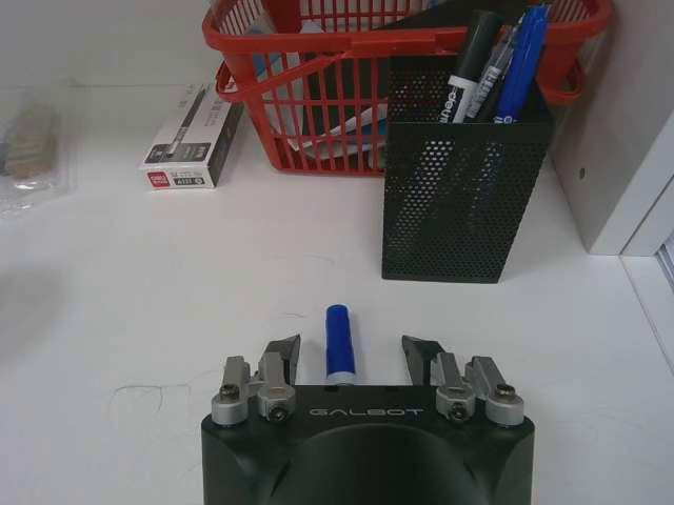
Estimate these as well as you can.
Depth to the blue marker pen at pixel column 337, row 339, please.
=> 8.6 in
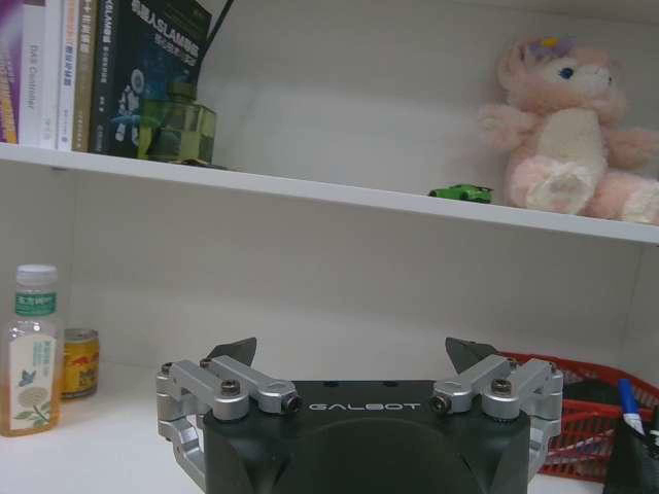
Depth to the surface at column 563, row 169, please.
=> 17.9 in
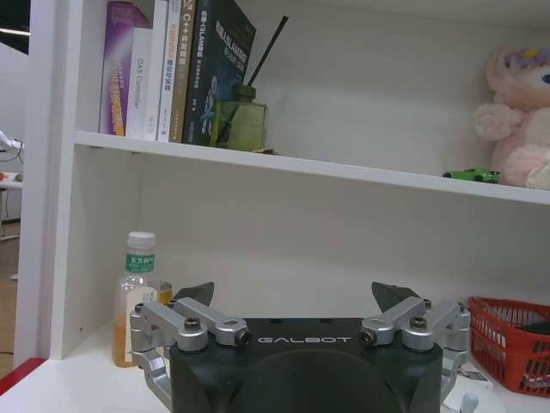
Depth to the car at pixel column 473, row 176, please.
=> 20.6 in
